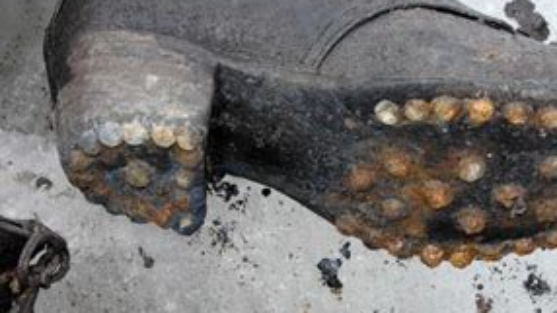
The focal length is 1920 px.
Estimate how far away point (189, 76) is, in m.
0.783
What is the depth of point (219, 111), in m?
0.794
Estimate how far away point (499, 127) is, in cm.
75.7
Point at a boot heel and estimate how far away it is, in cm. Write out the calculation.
Pixel: (137, 127)
Edge pixels: (110, 32), (166, 226)
Size in the image = sqrt((166 - 110)**2 + (226 - 32)**2) = 202 px
Real size ~ 8.2 cm
Distance from the camera = focal length * real size / size in the image = 1920 * 8.2 / 202 = 77.9 cm
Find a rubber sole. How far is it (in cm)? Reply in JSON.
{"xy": [363, 150], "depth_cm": 77.4}
